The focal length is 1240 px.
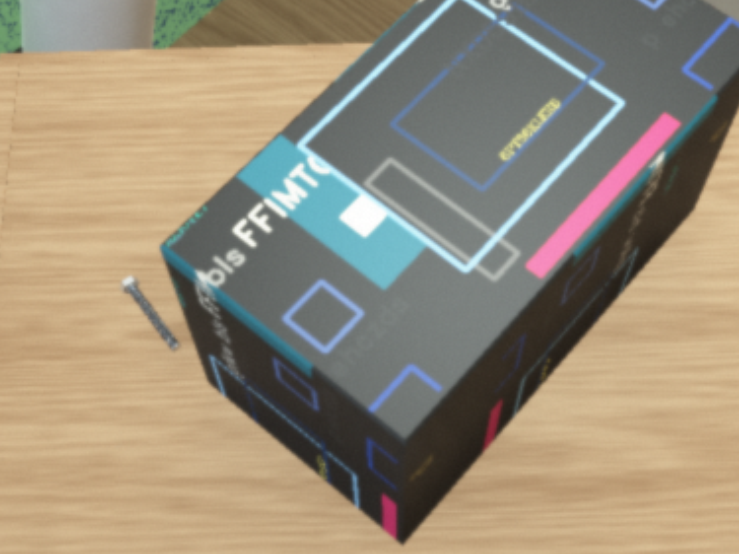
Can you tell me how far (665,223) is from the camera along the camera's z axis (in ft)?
1.046

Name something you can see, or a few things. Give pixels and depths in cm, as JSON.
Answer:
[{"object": "box", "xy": [460, 209], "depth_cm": 25.8}, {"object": "bolt", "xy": [148, 310], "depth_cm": 33.0}]

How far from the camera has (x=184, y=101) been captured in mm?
364

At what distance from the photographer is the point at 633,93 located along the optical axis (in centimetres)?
27.1

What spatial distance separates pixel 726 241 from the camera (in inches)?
13.39

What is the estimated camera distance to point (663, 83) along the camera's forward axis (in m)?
0.272

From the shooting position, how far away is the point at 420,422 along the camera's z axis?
237 mm
